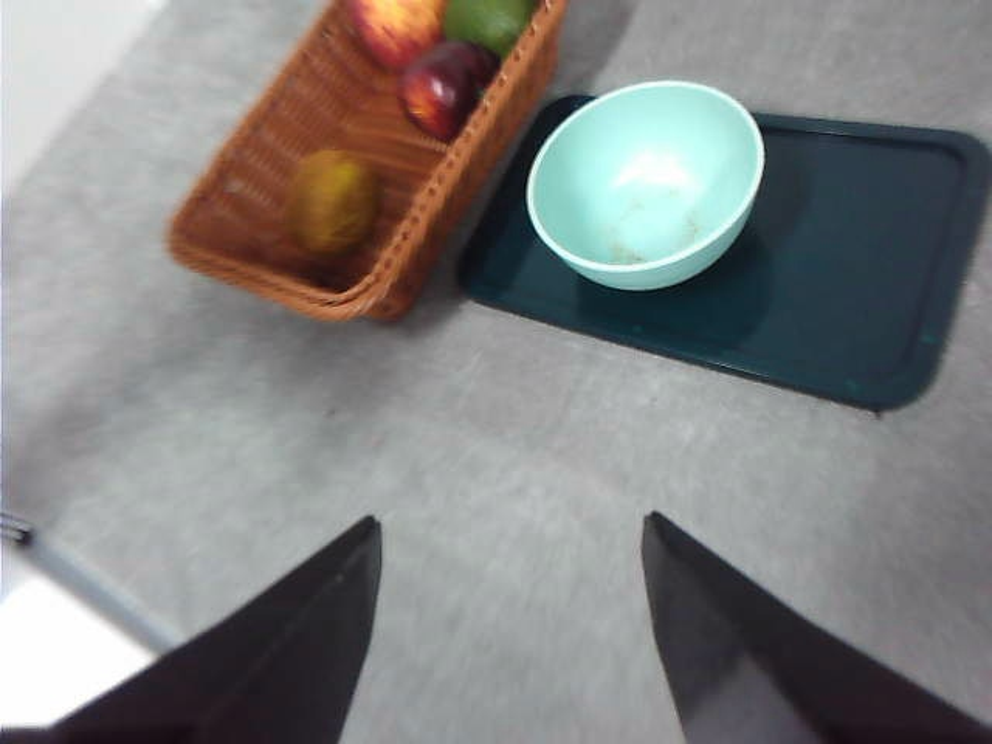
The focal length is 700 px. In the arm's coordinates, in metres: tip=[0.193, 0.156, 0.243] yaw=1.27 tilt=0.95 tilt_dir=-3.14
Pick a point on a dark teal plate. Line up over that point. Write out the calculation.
Dark teal plate: at (828, 303)
Where the gripper would land: (707, 678)
Offset right in the picture ≈ 0.083 m
Offset up in the picture ≈ 0.170 m
Picture right, in the arm's axes = (cos(yaw), sin(yaw)) = (cos(1.27), sin(1.27)) = (0.296, 0.955)
Picture up, in the arm's axes = (-sin(yaw), cos(yaw)) = (-0.955, 0.296)
Move = offset right · picture right + offset up · picture up = 0.083 · (0.296, 0.955) + 0.170 · (-0.955, 0.296) = (-0.138, 0.130) m
Goal = tip + move = (0.193, 0.156) + (-0.138, 0.130) = (0.055, 0.286) m
Length of the move = √((-0.138)² + 0.130²) = 0.190 m
Lined up before the move (within 0.02 m)? 0.190 ≥ 0.02, so no
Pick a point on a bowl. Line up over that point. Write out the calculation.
Bowl: at (642, 186)
Where the gripper would land: (707, 678)
Offset right in the picture ≈ 0.001 m
Offset up in the picture ≈ 0.266 m
Picture right, in the arm's axes = (cos(yaw), sin(yaw)) = (cos(1.27), sin(1.27)) = (0.296, 0.955)
Picture up, in the arm's axes = (-sin(yaw), cos(yaw)) = (-0.955, 0.296)
Move = offset right · picture right + offset up · picture up = 0.001 · (0.296, 0.955) + 0.266 · (-0.955, 0.296) = (-0.254, 0.080) m
Goal = tip + move = (0.193, 0.156) + (-0.254, 0.080) = (-0.061, 0.236) m
Length of the move = √((-0.254)² + 0.080²) = 0.266 m
Lined up before the move (within 0.02 m)? 0.266 ≥ 0.02, so no
